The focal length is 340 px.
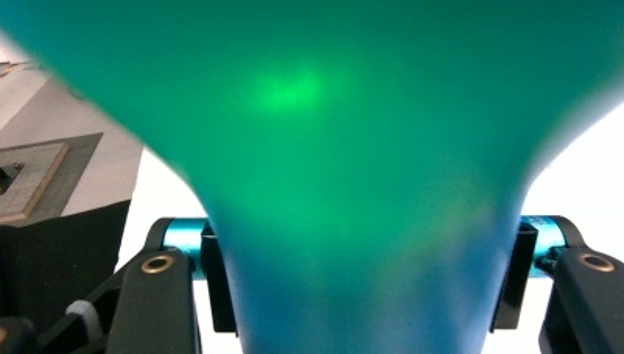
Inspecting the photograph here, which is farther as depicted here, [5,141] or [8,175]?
[5,141]

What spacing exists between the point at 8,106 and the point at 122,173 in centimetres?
103.5

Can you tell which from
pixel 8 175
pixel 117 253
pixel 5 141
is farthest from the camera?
pixel 5 141

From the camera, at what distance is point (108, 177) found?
4.152 feet

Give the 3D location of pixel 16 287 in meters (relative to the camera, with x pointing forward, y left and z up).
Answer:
(0.239, 0.207, -0.078)

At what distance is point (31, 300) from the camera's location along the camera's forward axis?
23.6cm

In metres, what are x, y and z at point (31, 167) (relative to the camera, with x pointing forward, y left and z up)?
(1.300, 1.071, 0.036)

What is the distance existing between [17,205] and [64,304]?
47.79 inches

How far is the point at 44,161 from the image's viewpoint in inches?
52.08

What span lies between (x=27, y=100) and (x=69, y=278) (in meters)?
2.092

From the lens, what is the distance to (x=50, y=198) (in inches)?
46.72

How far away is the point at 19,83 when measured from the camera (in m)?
1.969

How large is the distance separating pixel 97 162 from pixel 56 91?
0.863 m

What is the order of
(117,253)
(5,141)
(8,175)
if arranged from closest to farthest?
(117,253)
(8,175)
(5,141)

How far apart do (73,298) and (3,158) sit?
1.559m

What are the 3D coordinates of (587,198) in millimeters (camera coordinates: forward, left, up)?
(201, -167, -13)

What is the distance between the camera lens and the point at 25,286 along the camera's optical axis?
9.47 inches

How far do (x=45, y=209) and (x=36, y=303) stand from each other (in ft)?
3.787

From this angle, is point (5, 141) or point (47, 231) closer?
point (47, 231)

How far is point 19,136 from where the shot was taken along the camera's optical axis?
1.522 meters

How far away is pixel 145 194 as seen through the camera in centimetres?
21.7

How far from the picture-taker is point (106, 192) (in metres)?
1.196
